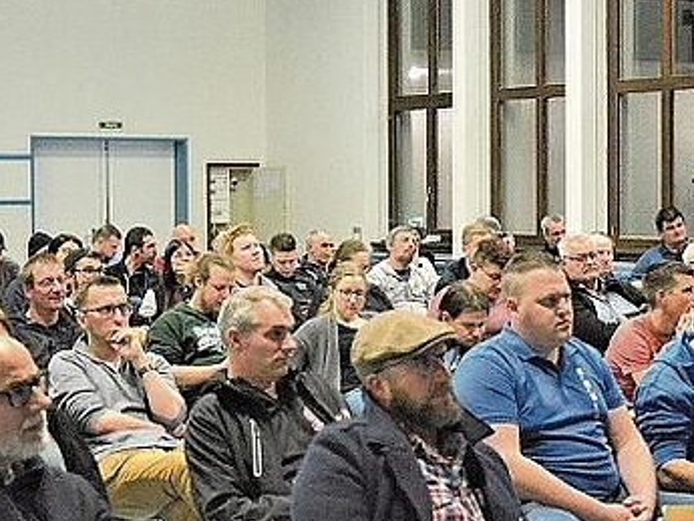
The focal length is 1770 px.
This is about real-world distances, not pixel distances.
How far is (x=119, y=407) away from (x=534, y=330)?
1494 mm

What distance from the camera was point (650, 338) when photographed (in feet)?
21.5

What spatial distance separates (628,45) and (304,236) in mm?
4316

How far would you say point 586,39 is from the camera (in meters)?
14.1

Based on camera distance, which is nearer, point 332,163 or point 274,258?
point 274,258

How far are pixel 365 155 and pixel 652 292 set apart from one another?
1003 cm

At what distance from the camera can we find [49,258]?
671 centimetres

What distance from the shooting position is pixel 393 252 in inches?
444

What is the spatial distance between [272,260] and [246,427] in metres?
6.07

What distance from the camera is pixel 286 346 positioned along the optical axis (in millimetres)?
4922

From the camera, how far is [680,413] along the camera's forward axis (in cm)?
513

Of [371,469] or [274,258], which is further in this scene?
[274,258]

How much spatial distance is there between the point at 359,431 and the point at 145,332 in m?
3.25

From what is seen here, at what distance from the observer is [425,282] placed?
1139 cm

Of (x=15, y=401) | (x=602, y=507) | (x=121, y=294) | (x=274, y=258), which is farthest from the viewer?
(x=274, y=258)

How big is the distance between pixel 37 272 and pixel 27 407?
3.43 meters

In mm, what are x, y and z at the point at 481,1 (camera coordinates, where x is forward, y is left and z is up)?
(15324, -1173, 2259)

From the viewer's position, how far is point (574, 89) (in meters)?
14.2

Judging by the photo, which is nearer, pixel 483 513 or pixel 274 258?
pixel 483 513

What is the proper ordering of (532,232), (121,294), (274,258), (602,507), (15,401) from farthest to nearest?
(532,232)
(274,258)
(121,294)
(602,507)
(15,401)

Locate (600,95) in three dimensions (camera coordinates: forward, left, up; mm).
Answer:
(14229, -2050, 1334)

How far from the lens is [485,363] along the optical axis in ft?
15.9

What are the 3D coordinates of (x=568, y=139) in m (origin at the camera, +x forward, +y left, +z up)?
(14.39, -1.81, 0.99)
